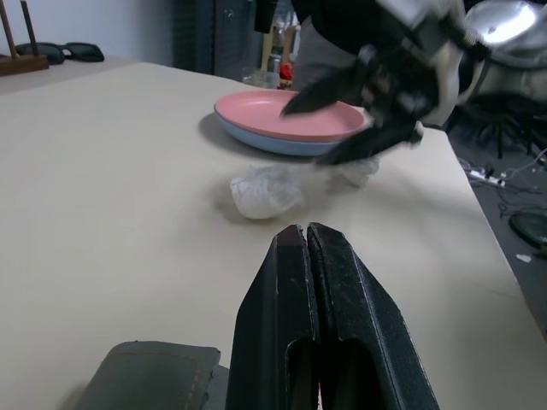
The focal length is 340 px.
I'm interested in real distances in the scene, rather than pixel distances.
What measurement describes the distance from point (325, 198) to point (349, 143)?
8.0 centimetres

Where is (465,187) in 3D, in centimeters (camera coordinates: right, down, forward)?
(22.2, -2.2, 38.9)

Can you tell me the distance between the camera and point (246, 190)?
26.7 cm

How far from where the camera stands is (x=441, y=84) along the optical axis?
22.8 cm

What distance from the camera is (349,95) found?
0.276m

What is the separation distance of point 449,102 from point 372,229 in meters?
0.114

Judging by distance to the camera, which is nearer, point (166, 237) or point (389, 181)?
point (166, 237)

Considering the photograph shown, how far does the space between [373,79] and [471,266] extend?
0.166 m

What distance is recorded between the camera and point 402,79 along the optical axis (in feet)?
0.780

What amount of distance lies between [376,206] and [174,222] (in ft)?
0.612

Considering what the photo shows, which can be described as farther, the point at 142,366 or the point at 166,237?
the point at 166,237

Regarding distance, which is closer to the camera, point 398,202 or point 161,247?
point 161,247

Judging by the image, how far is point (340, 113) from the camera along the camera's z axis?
47.7 cm

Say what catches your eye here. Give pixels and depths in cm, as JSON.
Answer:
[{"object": "light blue plate", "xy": [271, 143], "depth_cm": 37.0}]

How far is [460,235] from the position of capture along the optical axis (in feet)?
0.991

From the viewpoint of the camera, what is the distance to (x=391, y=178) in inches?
14.89

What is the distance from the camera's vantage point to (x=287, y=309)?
0.200 feet

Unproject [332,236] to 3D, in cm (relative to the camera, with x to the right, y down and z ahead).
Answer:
(1.4, 0.7, 8.2)
